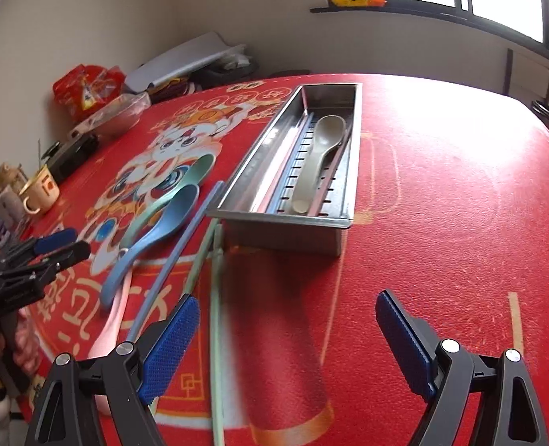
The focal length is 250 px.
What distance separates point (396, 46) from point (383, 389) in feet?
4.29

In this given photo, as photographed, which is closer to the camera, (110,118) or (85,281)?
(85,281)

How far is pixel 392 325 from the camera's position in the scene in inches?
3.44

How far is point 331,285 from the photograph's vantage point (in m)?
0.15

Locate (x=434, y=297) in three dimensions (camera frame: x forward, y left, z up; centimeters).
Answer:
(12.9, -10.3, -4.7)

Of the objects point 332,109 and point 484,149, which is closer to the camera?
point 484,149

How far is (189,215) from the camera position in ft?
0.71

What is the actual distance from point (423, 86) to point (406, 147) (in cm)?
28.9

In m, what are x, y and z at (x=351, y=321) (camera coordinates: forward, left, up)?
(0.135, -0.046, -0.059)

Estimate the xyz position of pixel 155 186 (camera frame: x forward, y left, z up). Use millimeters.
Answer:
(297, 157, 49)

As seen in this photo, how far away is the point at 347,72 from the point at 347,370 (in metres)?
1.30

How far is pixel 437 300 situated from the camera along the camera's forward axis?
12.7 cm

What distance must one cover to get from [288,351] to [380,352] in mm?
54

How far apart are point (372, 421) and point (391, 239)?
0.12 meters

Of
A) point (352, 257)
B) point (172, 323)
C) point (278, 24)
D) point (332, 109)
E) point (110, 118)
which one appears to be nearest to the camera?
point (172, 323)

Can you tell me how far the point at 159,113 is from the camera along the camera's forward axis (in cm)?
58.5

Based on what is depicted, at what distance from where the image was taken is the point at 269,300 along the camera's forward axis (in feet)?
0.52

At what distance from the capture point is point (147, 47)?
0.90 meters

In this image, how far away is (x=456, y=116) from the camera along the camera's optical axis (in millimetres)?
280

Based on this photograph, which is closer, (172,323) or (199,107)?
(172,323)

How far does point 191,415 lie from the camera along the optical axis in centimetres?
11.0

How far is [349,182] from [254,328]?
4.49 inches

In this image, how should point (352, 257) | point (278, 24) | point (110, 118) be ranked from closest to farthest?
point (352, 257)
point (110, 118)
point (278, 24)
